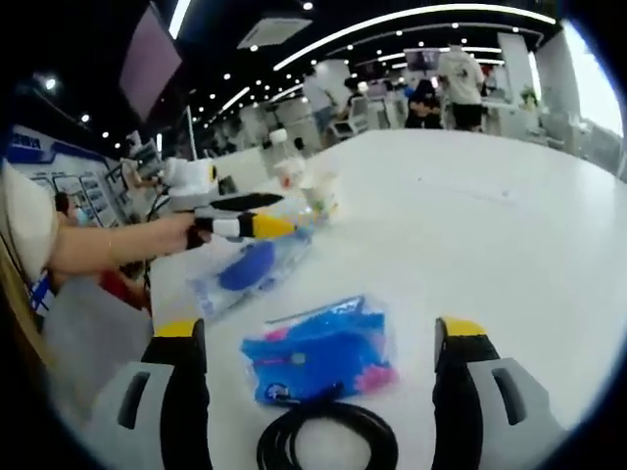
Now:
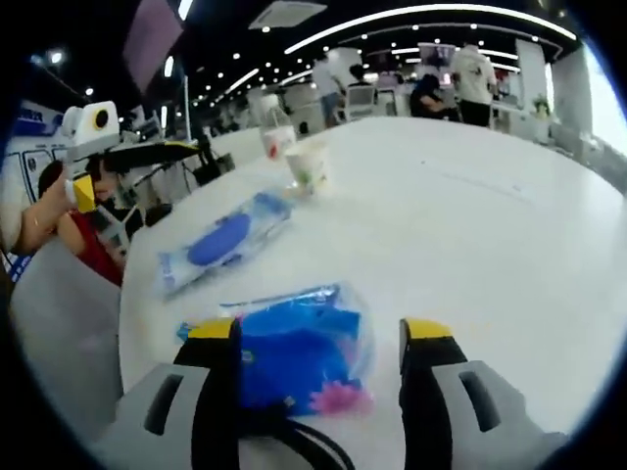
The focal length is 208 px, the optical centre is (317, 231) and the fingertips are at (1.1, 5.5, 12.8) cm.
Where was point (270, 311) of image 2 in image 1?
[310, 321]
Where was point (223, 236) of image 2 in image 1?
[253, 263]
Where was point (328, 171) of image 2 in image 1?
[339, 196]
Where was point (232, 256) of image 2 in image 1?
[266, 280]
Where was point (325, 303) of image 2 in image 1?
[354, 309]
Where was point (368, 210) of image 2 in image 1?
[378, 229]
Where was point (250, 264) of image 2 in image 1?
[284, 286]
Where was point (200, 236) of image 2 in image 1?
[228, 264]
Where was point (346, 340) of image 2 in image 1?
[375, 334]
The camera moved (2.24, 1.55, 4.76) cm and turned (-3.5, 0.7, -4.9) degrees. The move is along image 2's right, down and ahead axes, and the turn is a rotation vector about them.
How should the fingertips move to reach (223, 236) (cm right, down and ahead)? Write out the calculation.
Match in image 1: (253, 263)
Lens distortion: too large to triangulate
Depth by eye ≈ 26.5 cm
Right of the camera ≈ -12.8 cm
Down from the camera ≈ 0.7 cm
Offset = (right, down, depth) − fingertips = (-12.8, 0.7, 26.5) − (1.1, 5.5, 12.8) = (-13.9, -4.8, 13.7) cm
Would the fingertips close on that exact spot? no
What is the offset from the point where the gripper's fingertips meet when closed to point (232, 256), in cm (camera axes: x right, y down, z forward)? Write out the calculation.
Match in image 1: (266, 280)
Lens distortion: too large to triangulate
Depth by eye ≈ 23.1 cm
Right of the camera ≈ -10.0 cm
Down from the camera ≈ 2.9 cm
Offset = (right, down, depth) − fingertips = (-10.0, 2.9, 23.1) − (1.1, 5.5, 12.8) = (-11.1, -2.6, 10.3) cm
Would the fingertips close on that exact spot? no
